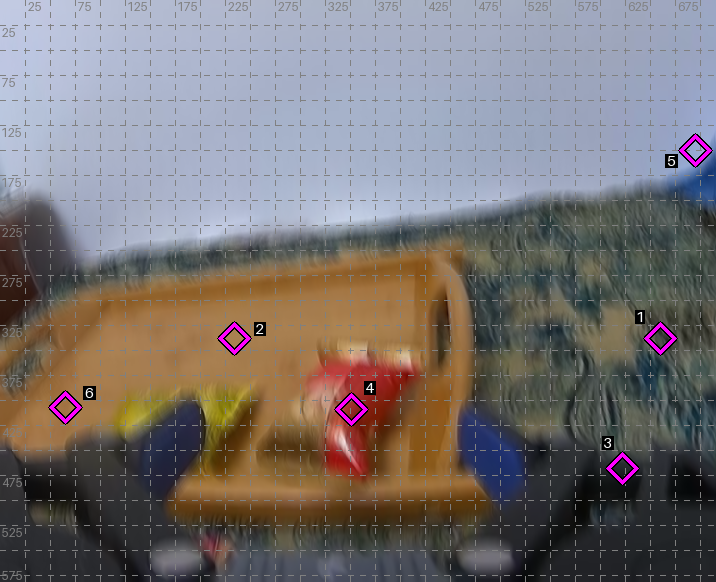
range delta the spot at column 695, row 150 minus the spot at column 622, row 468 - 49 cm.
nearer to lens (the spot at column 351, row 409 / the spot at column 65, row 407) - The spot at column 351, row 409.
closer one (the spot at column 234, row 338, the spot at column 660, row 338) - The spot at column 660, row 338.
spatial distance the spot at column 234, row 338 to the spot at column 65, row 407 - 14 cm.
